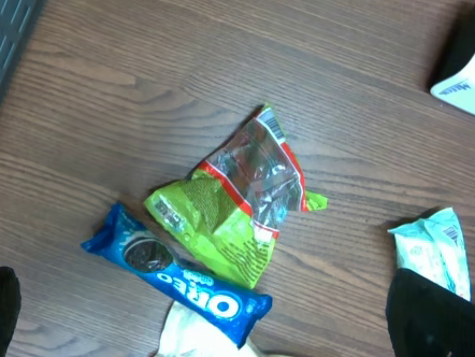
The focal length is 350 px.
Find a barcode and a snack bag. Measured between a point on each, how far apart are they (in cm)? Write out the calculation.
Barcode: at (267, 118), depth ≈ 35.7 cm
Snack bag: at (221, 210), depth ≈ 34.6 cm
Gap in the image plane ≈ 10.3 cm
Depth gap = 35.7 − 34.6 = 1.1 cm
Straight-line distance = √(gap in the image plane² + depth gap²) = √(10.3² + 1.1²) = 10.4 cm
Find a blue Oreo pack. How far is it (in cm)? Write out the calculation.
Position in the image: (231, 306)
Edge pixels: (103, 226), (255, 322)
Size in the image = √((255 − 103)² + (322 − 226)²) = 180 px
Physical size ≈ 18.1 cm
Distance from the camera = focal length × physical size ÷ size in the image = 350 × 18.1 ÷ 180 = 35.2 cm
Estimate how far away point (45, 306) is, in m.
0.371
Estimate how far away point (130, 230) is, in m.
0.347
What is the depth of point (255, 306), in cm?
34.7
